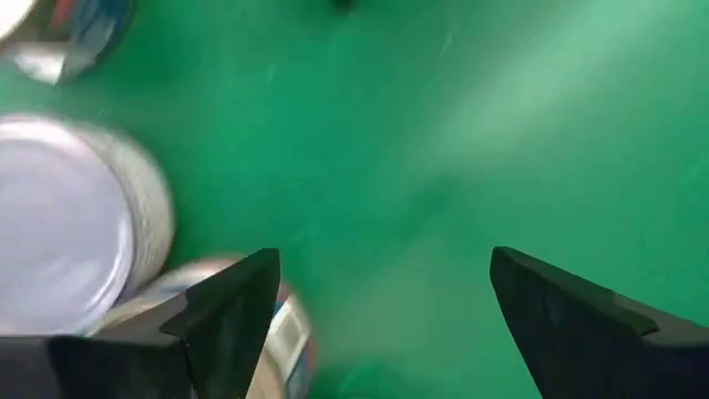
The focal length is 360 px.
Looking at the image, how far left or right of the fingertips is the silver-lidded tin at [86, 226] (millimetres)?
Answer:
108mm left.
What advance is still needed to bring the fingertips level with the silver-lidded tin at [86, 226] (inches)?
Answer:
Roughly 0.8in.
